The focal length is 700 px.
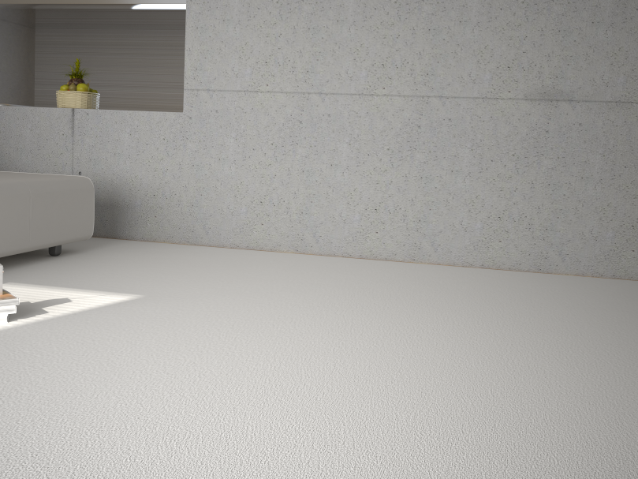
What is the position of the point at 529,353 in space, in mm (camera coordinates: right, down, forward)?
(863, 464, 2854)

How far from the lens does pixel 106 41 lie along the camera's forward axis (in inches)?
390

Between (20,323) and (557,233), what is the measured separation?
133 inches

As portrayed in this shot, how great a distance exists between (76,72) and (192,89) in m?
1.32

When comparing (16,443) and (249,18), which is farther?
(249,18)

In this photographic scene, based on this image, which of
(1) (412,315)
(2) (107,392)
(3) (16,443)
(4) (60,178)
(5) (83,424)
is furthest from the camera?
(4) (60,178)

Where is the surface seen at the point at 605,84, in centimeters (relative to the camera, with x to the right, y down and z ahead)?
(191, -103, 453)

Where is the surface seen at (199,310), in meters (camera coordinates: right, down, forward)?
(-0.57, 0.34, 3.37)

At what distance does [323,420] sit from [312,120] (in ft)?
10.8

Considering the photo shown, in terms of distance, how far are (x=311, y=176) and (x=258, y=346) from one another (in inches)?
97.4

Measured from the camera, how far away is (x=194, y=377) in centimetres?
243

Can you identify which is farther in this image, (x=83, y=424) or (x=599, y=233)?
(x=599, y=233)

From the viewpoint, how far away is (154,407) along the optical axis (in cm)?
216

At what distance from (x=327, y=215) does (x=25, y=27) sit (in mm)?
7033

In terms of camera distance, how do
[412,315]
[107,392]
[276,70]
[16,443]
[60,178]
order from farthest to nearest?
[276,70] > [60,178] > [412,315] > [107,392] > [16,443]

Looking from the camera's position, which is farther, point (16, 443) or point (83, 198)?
point (83, 198)

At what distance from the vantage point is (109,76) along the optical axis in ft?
32.6

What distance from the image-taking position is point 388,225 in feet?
16.5

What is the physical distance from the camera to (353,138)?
5.01 metres

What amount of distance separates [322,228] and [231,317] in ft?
6.53

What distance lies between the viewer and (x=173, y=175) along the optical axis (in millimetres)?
5407

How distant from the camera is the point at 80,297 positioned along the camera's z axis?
3.56 metres

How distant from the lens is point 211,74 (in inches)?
206
